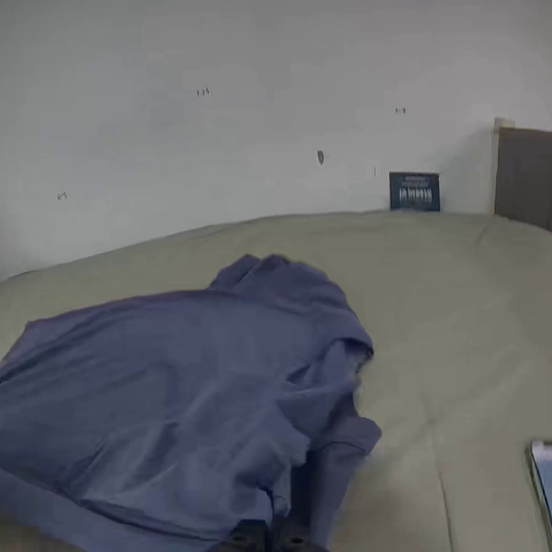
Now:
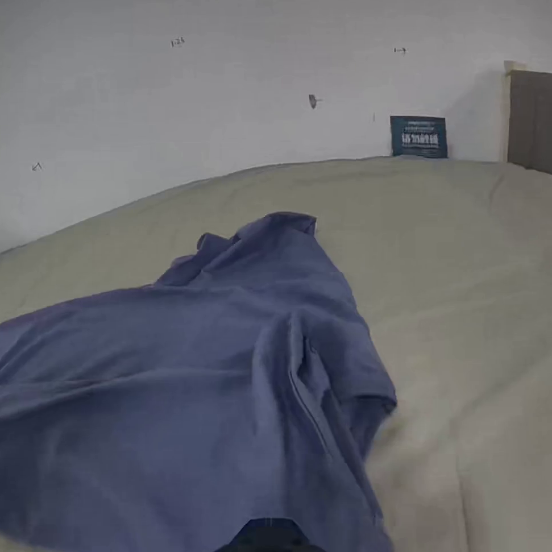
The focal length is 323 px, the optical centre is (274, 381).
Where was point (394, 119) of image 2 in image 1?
[392, 175]
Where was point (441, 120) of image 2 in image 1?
[436, 176]
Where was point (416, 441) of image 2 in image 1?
[401, 435]
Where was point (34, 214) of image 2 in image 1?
[54, 240]
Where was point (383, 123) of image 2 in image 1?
[382, 178]
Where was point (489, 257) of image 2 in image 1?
[466, 299]
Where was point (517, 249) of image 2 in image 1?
[491, 292]
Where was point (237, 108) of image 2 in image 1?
[252, 159]
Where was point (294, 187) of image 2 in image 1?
[302, 237]
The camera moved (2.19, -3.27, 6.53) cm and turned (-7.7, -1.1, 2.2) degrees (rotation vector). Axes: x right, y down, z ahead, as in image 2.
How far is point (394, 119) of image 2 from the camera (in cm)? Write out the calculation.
Same point in image 1: (392, 175)
Lens distortion: too large to triangulate
Depth ≈ 69.5 cm
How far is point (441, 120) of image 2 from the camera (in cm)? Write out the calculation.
Same point in image 1: (436, 176)
Lens distortion: too large to triangulate
Depth ≈ 66.7 cm
